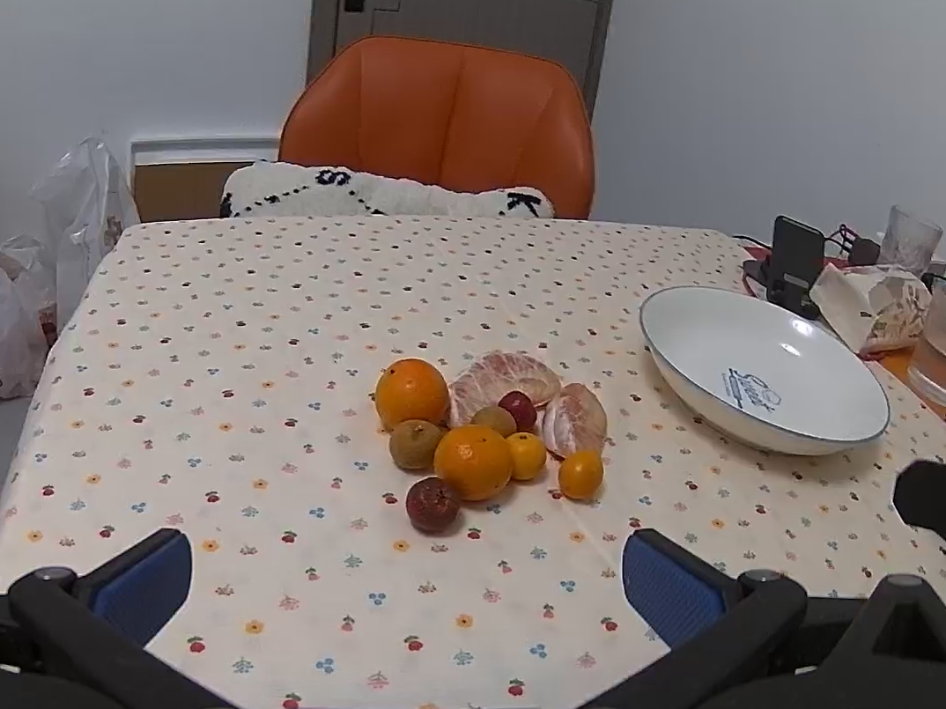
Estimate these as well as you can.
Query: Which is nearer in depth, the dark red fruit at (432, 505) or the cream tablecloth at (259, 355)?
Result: the dark red fruit
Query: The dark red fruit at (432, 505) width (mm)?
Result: Probably around 27 millimeters.
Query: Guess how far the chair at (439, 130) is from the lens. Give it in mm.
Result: 985 millimeters.
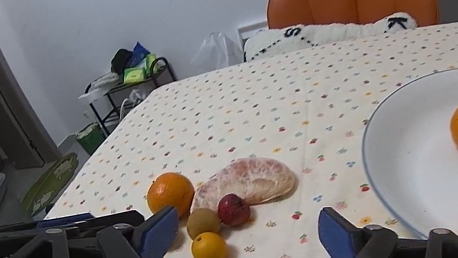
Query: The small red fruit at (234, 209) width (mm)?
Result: Probably around 26 millimeters.
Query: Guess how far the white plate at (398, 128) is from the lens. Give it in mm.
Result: 231 millimeters.
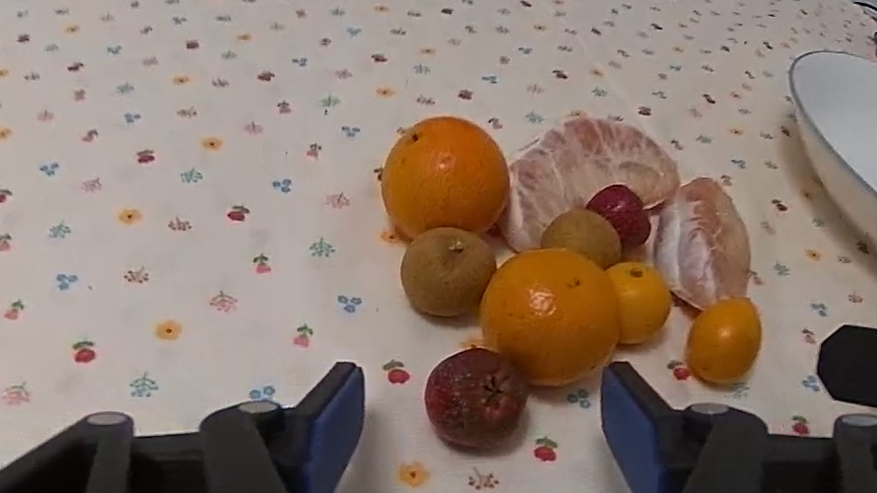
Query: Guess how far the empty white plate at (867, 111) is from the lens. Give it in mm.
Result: 369 millimeters.
